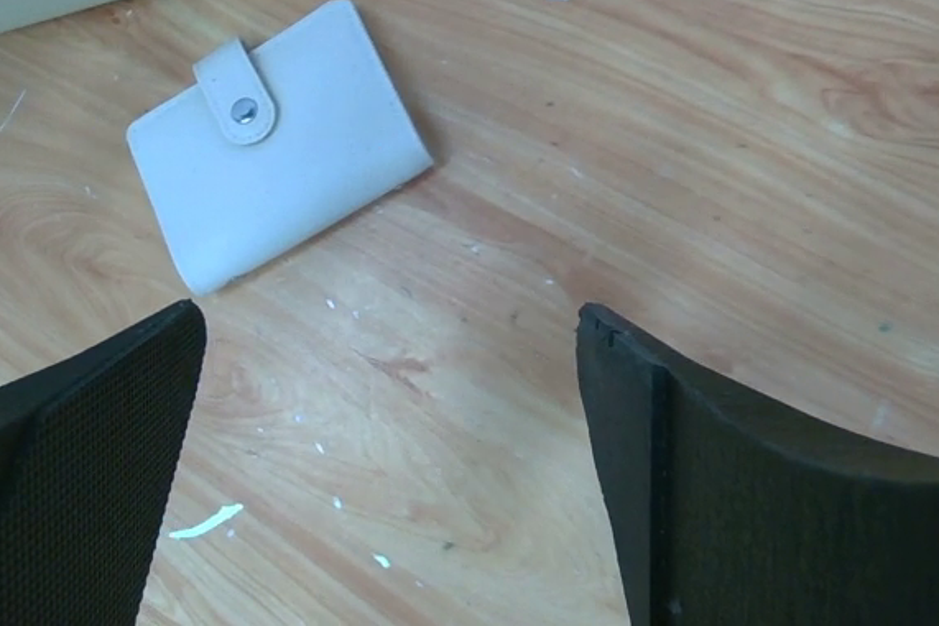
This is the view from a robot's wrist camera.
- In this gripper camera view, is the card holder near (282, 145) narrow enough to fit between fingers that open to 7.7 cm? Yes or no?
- no
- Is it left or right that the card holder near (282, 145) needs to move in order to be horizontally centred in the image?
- right
